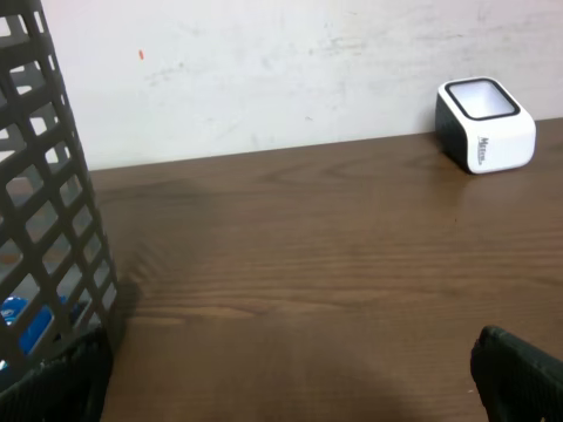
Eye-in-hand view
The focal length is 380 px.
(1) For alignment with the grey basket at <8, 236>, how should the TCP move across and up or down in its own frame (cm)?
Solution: It's 14.0 cm to the left and 2.2 cm down.
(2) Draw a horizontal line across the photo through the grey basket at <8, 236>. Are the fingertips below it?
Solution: Yes.
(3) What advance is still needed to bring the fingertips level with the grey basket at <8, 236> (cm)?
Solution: That'd be 9.3 cm.
